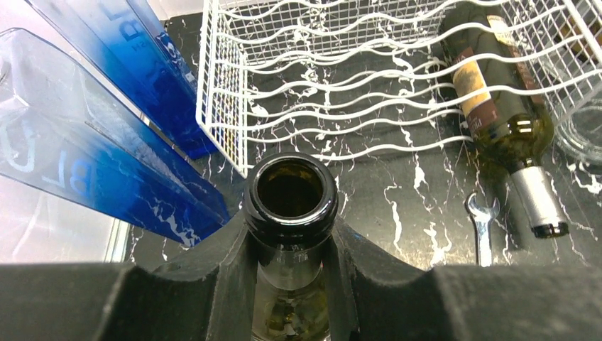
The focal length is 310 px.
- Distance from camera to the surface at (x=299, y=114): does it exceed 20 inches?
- no
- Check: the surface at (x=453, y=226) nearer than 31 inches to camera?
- yes
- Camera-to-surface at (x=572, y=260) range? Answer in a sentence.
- Along the camera's viewing axis, the surface at (x=572, y=260) is 12.6 inches out.
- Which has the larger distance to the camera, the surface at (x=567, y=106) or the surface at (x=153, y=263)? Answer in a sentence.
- Comparing the surface at (x=567, y=106) with the surface at (x=153, y=263), the object at greater depth is the surface at (x=153, y=263).
